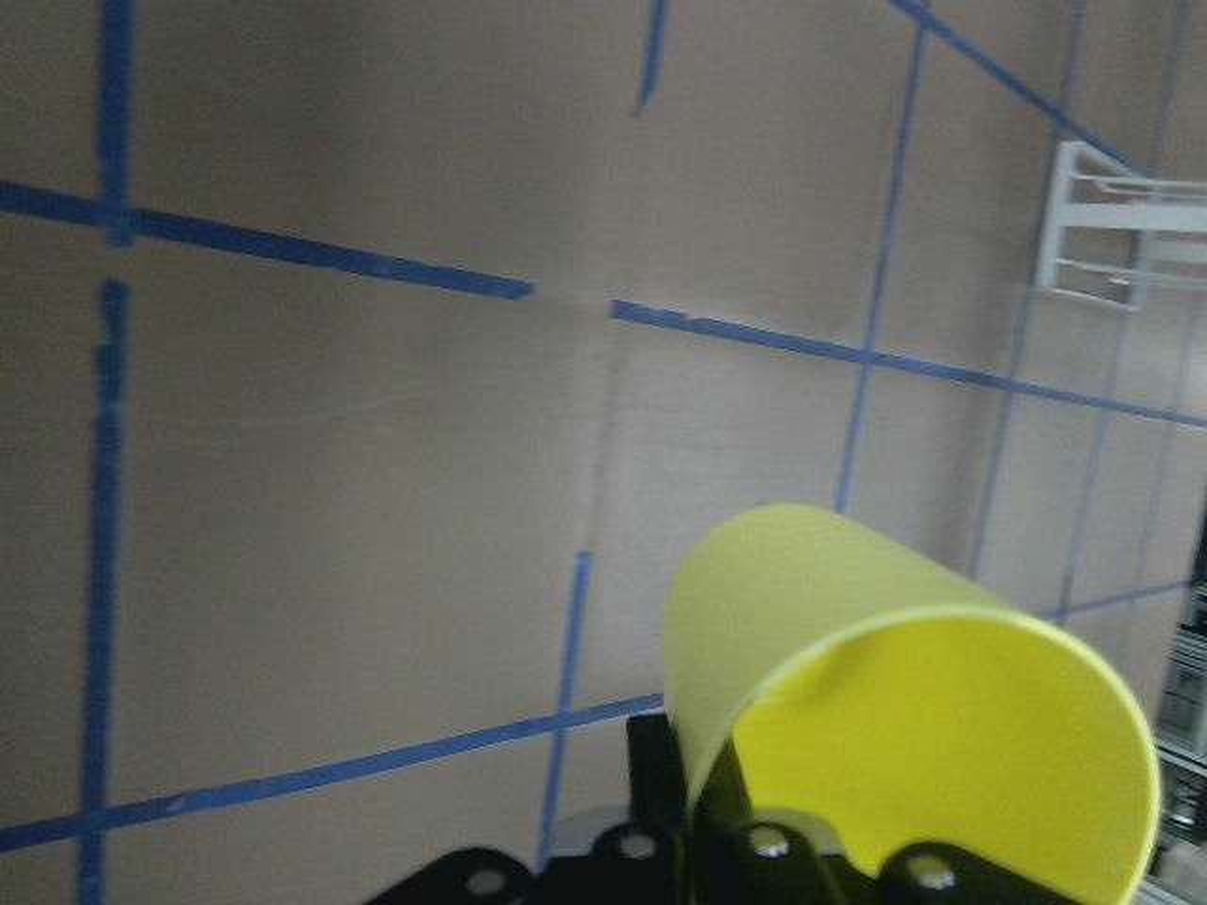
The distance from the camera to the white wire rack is 82.5 cm.
